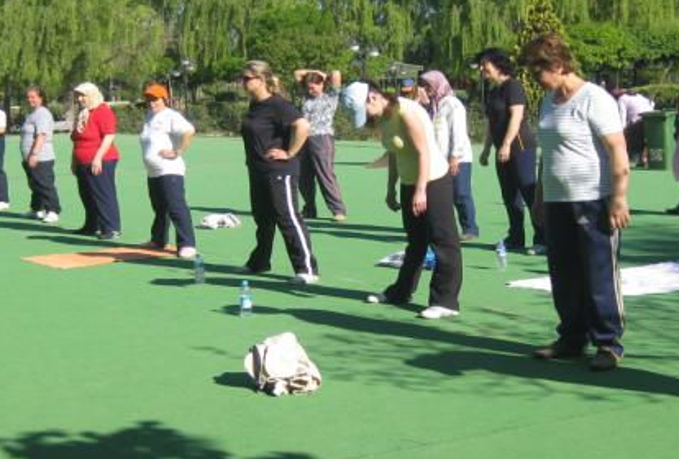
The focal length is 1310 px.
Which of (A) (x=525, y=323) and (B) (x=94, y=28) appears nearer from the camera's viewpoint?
(A) (x=525, y=323)

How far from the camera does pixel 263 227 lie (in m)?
11.4

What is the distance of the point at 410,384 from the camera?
7.26 meters

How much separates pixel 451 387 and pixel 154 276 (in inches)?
201

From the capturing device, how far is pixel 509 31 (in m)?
51.5

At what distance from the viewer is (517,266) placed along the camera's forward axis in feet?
38.2

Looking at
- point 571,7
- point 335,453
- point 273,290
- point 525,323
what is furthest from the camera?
point 571,7

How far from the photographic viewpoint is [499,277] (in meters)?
11.0

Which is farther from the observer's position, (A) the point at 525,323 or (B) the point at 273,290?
(B) the point at 273,290

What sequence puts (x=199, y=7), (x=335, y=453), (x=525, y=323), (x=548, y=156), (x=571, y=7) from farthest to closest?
(x=199, y=7)
(x=571, y=7)
(x=525, y=323)
(x=548, y=156)
(x=335, y=453)

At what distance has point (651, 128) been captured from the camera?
76.9ft

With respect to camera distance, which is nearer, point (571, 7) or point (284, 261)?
point (284, 261)

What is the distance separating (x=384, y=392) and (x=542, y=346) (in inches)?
58.2

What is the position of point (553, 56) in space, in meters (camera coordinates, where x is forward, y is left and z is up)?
(7.35, -1.20, 0.97)

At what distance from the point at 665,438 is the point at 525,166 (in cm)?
667

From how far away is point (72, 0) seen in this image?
54.5 meters

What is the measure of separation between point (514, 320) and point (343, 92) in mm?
10283

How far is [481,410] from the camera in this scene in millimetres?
6622

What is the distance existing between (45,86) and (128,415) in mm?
49856

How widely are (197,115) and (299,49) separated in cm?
607

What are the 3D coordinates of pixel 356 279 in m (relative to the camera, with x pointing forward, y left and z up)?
(11.33, -0.15, -0.43)

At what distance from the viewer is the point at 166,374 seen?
7682 mm

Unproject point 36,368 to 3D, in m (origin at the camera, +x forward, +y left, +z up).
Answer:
(7.99, 1.84, -0.85)
